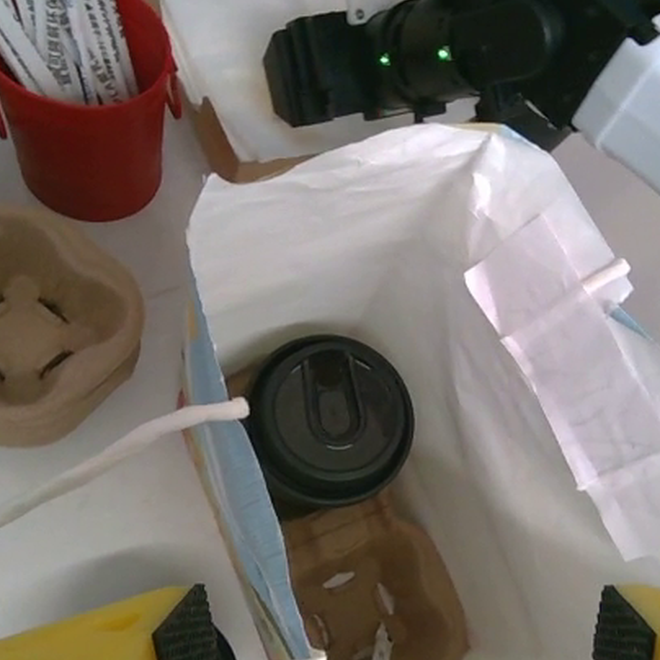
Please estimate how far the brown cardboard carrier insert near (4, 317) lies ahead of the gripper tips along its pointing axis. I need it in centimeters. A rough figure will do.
26 cm
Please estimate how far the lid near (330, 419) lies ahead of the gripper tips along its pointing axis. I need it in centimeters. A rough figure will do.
20 cm
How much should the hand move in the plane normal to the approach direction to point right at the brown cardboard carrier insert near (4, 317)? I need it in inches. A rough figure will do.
Left by 8 in, then down by 2 in
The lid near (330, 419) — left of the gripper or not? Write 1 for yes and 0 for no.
1
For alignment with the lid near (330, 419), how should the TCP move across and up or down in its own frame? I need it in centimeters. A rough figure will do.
Left by 3 cm, then down by 8 cm
